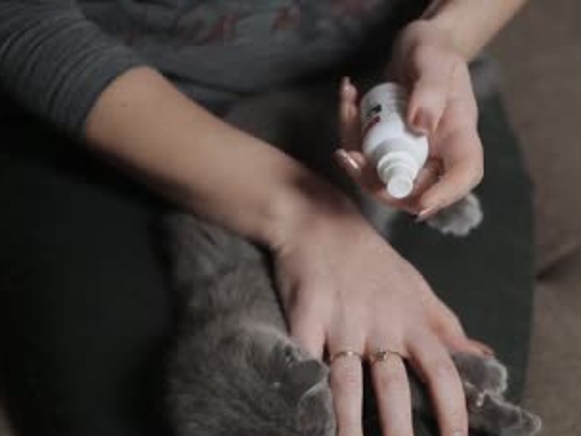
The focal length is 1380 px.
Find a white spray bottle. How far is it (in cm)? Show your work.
Pixel: (390, 138)
Endpoints: (379, 85), (406, 196)
Size in pixels = √((406 - 379)² + (196 - 85)²) = 114 px
Actual size ≈ 7.5 cm
Depth = focal length · actual size / size in pixels = 1380 · 7.5 / 114 = 90.8 cm
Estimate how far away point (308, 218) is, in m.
1.049
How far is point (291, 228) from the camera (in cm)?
105.1
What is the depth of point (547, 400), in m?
1.077
